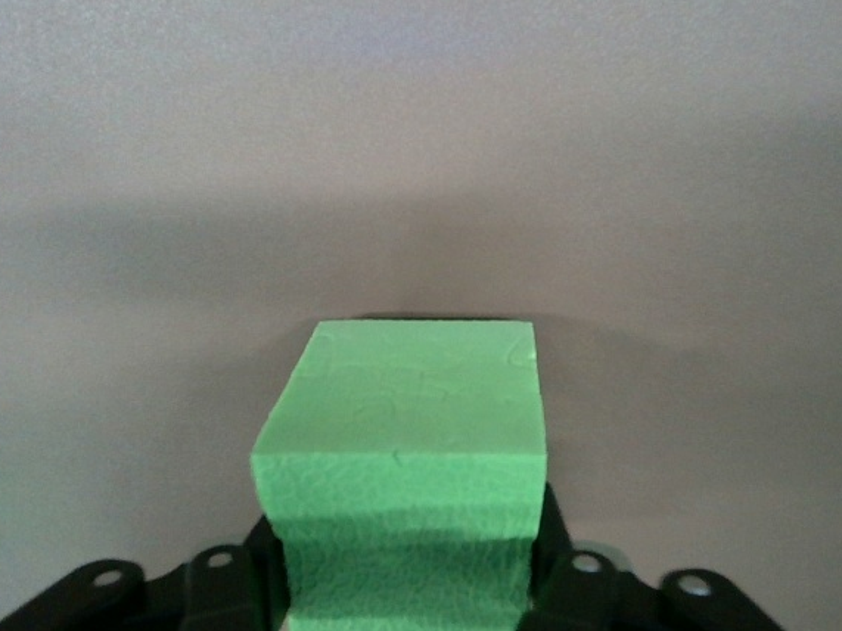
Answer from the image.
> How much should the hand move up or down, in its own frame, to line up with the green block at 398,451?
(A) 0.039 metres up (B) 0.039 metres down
A
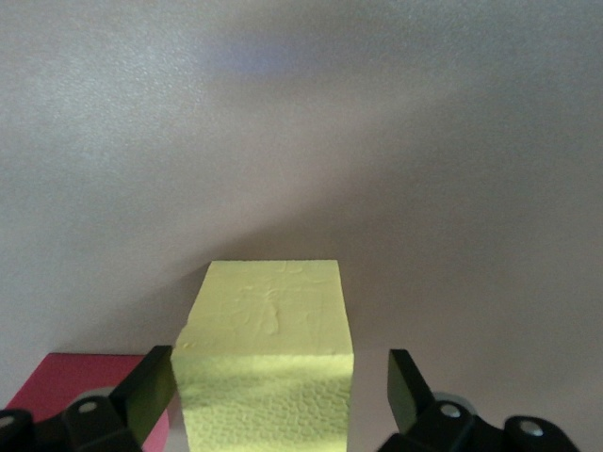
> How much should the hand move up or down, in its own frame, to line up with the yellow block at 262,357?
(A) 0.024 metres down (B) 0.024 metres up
B
